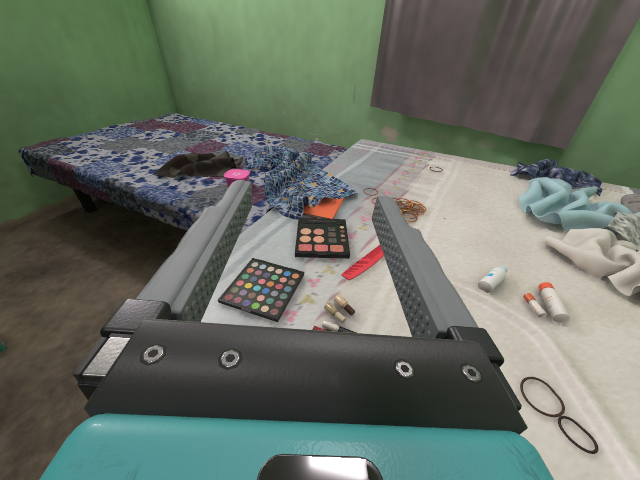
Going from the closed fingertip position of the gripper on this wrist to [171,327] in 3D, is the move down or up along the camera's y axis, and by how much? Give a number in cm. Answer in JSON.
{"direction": "down", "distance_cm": 4.4}

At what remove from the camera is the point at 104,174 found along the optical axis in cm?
147.1

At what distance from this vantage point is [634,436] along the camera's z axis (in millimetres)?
499

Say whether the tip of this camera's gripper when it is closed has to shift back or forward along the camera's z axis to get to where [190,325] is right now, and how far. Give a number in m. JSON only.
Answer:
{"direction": "back", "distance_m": 0.106}

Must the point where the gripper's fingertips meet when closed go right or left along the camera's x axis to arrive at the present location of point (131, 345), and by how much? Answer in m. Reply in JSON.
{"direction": "left", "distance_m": 0.035}

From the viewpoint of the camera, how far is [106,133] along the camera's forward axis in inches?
79.67

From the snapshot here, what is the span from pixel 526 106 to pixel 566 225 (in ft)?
2.769

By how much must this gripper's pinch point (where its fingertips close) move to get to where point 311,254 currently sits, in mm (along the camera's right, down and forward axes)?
(-23, 70, 686)

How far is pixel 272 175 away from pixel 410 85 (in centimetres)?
103.5

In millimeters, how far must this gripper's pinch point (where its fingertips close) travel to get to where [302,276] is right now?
632

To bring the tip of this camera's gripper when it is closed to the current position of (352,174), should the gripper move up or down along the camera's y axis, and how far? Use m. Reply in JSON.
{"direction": "up", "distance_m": 0.314}

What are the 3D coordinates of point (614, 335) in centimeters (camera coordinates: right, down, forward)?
(73.8, 23.9, 67.2)

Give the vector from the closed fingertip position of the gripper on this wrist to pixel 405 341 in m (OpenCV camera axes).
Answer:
(0.024, 0.048, -0.102)

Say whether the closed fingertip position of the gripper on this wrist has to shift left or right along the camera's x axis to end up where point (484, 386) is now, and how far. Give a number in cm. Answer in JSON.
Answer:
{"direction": "right", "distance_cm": 3.9}

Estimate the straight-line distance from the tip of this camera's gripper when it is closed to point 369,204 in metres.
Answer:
1.014

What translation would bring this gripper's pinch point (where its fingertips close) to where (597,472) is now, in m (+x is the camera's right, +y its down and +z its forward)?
(0.475, 0.419, 0.289)

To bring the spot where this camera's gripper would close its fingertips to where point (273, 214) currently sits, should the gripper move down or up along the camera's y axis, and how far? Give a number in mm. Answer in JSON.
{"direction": "up", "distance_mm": 77}

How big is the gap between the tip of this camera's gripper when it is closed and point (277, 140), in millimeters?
2023

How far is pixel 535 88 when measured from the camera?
1.423m

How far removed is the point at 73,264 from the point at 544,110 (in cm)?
284.8
